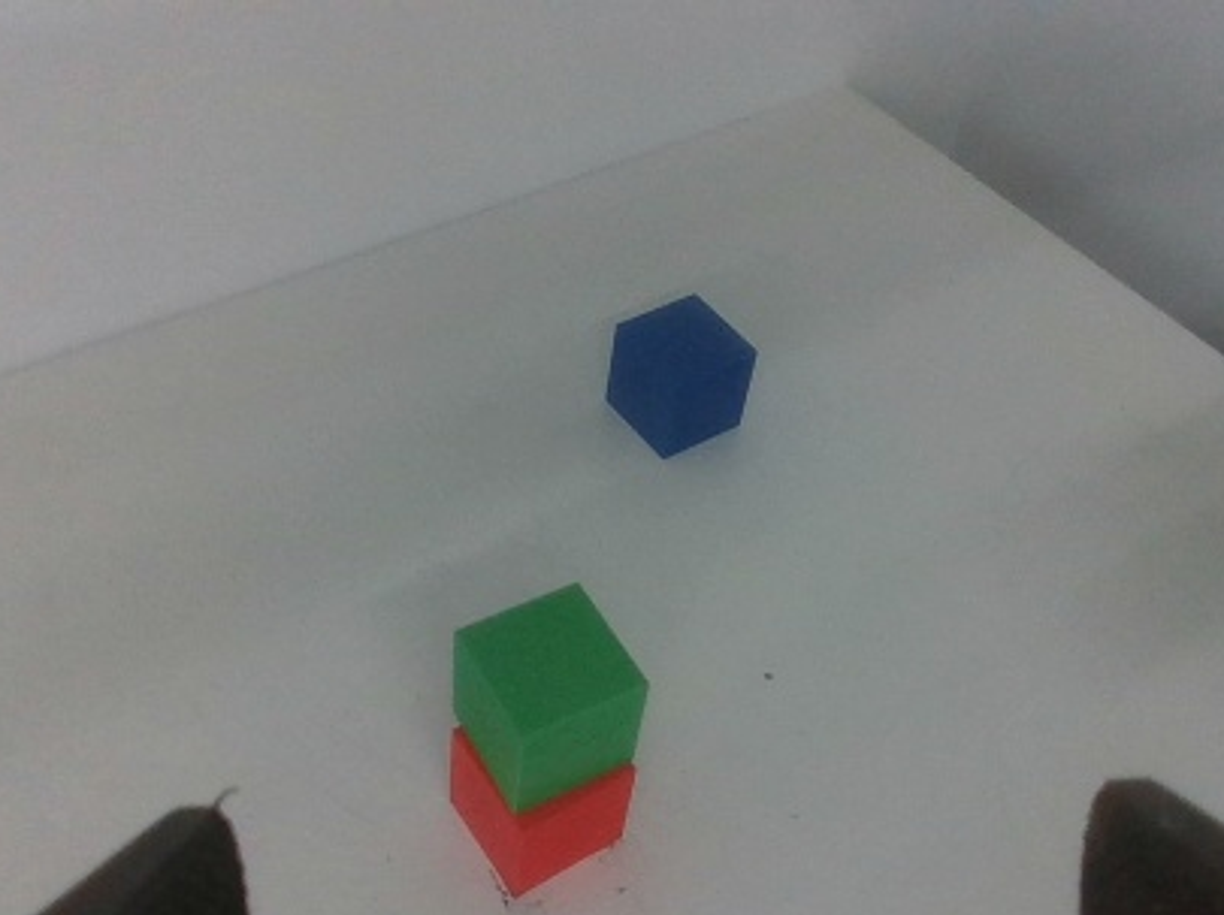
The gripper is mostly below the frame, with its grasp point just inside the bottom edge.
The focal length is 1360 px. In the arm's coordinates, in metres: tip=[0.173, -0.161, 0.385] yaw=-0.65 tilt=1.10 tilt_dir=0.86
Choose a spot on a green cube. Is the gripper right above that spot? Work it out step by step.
Green cube: pixel (548, 683)
Going straight down, the gripper lands: below the picture
Gap right in the picture ≈ 0.001 m
Gap up in the picture ≈ 0.204 m
Picture right, in the arm's axes = (cos(yaw), sin(yaw)) = (cos(-0.65), sin(-0.65)) = (0.796, -0.605)
Picture up, in the arm's axes = (-sin(yaw), cos(yaw)) = (0.605, 0.796)
Move = gap right × picture right + gap up × picture up = 0.001 × (0.796, -0.605) + 0.204 × (0.605, 0.796) = (0.124, 0.162) m
Target = tip + move = (0.173, -0.161) + (0.124, 0.162) = (0.297, 0.001) m
Length of the move = √(0.124² + 0.162²) = 0.204 m
Lined up (within 0.02 m)? 0.204 ≥ 0.02, so no
